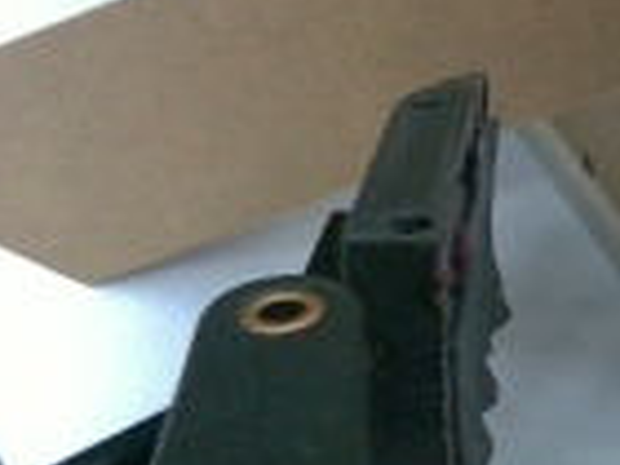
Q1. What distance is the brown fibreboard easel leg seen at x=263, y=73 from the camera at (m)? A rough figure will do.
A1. About 0.19 m.

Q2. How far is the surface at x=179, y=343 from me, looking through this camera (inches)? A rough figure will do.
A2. About 10 in.

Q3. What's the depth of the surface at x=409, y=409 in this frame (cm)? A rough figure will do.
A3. About 8 cm.

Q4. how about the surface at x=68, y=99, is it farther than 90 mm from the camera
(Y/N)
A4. Y.

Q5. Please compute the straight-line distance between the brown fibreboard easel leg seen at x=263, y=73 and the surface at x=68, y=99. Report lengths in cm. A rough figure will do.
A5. About 5 cm.

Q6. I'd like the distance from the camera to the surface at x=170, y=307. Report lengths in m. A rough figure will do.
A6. About 0.25 m.

